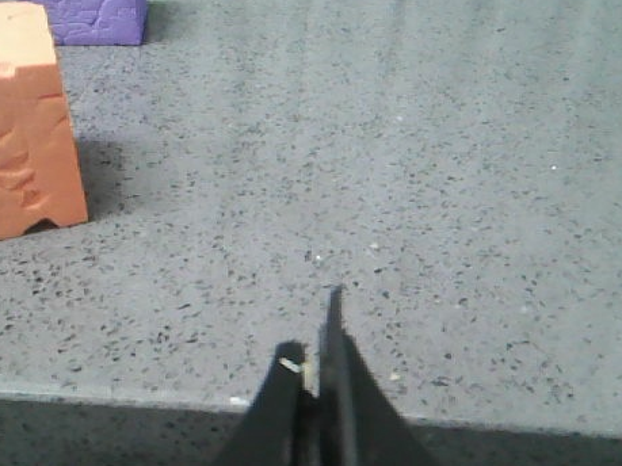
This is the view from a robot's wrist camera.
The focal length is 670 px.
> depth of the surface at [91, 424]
177 millimeters
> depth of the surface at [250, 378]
180 millimeters
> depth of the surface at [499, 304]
207 millimeters
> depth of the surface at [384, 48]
371 millimeters
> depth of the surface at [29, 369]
180 millimeters
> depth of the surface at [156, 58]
345 millimeters
